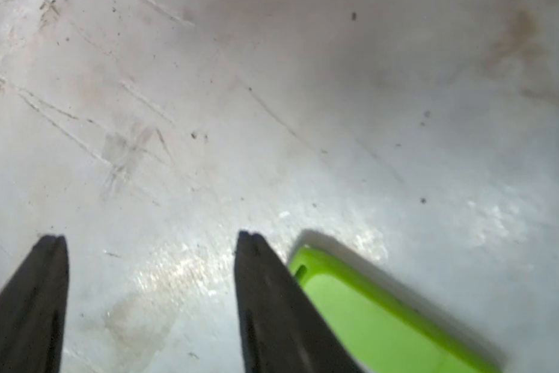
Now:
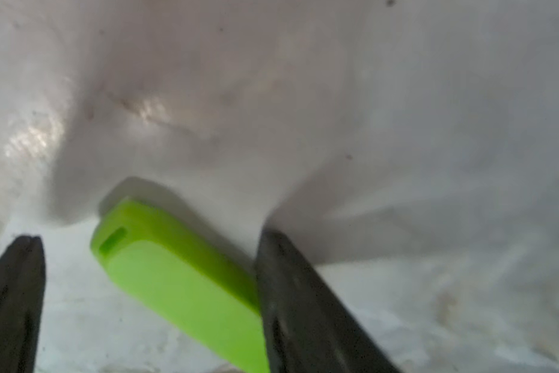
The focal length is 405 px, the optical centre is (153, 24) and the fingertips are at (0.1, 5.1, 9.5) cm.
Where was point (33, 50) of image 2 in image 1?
[201, 205]
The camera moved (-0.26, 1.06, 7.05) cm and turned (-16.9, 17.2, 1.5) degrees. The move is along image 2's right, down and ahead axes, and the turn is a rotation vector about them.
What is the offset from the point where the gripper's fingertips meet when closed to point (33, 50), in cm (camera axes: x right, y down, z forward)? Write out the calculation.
Same point in image 1: (201, 205)
Lens distortion: small
Corrected for the turn = (201, 205) rotated by (16.9, -17.2, -1.5) degrees = (81, 76)
Disparity in x = 81 - 33 = 48 px
Pixels from centre = 81 - 153 = -72 px
Depth = (focal length * move right - pixels from centre * move ahead) / disparity = (405 * (-0.26) - (-72) * 7.05) / 48 = (-105.3 - (-507.6)) / 48 = 402.3 / 48 = 8.4 cm
Right of the camera = (x - centre x) * depth / focal length = (33 - 153) * 8.4 / 405 = -2.5 cm
Down from the camera = (y - centre y) * depth / focal length = (50 - 24) * 8.4 / 405 = 0.5 cm
Offset = (right, down, depth) - fingertips = (-2.5, 0.5, 8.4) - (0.1, 5.1, 9.5) = (-2.6, -4.6, -1.1) cm
Between the fingers? no
